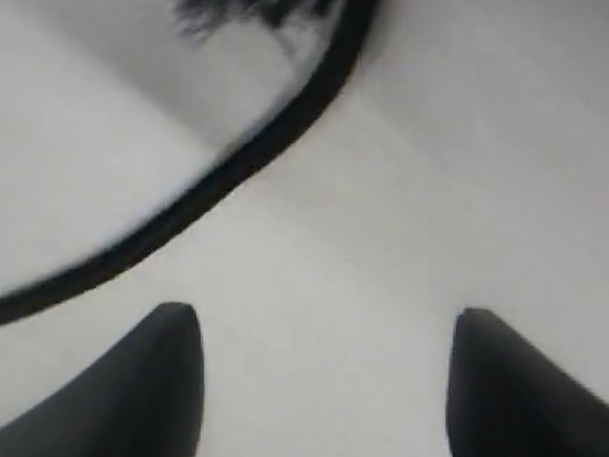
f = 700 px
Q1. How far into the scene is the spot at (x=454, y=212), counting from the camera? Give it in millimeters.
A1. 184

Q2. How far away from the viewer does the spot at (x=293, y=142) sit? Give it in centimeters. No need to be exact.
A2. 17

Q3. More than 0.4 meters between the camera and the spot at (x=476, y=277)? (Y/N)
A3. N

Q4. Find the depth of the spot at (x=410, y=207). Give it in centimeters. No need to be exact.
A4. 18

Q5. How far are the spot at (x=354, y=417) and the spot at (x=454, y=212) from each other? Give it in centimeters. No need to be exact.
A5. 9

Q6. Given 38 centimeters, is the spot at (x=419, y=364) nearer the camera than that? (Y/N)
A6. Y

